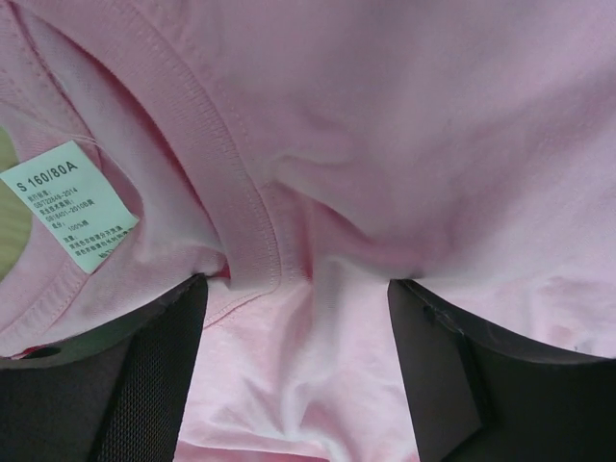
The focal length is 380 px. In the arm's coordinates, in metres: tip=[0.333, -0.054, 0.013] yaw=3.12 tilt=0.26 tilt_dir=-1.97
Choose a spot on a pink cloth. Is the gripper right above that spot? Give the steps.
Pink cloth: pixel (306, 153)
Spot straight below the gripper: (300, 279)
Error right in the picture ≈ 0.002 m
Error up in the picture ≈ 0.054 m
Picture right, in the arm's axes = (cos(yaw), sin(yaw)) = (cos(3.12), sin(3.12)) = (-1.000, 0.022)
Picture up, in the arm's axes = (-sin(yaw), cos(yaw)) = (-0.022, -1.000)
Move = error right × picture right + error up × picture up = 0.002 × (-1.000, 0.022) + 0.054 × (-0.022, -1.000) = (-0.003, -0.054) m
Goal = tip + move = (0.333, -0.054) + (-0.003, -0.054) = (0.330, -0.108) m
Distance to move = √((-0.003)² + (-0.054)²) = 0.054 m
Lined up (within 0.02 m)? 0.054 ≥ 0.02, so no
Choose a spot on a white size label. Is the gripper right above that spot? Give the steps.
White size label: pixel (59, 183)
Spot straight below the gripper: (300, 279)
Error right in the picture ≈ -0.076 m
Error up in the picture ≈ 0.045 m
Picture right, in the arm's axes = (cos(yaw), sin(yaw)) = (cos(3.12), sin(3.12)) = (-1.000, 0.022)
Picture up, in the arm's axes = (-sin(yaw), cos(yaw)) = (-0.022, -1.000)
Move = error right × picture right + error up × picture up = -0.076 × (-1.000, 0.022) + 0.045 × (-0.022, -1.000) = (0.075, -0.047) m
Goal = tip + move = (0.333, -0.054) + (0.075, -0.047) = (0.408, -0.101) m
Distance to move = √(0.075² + (-0.047)²) = 0.089 m
Lined up (within 0.02 m)? 0.089 ≥ 0.02, so no
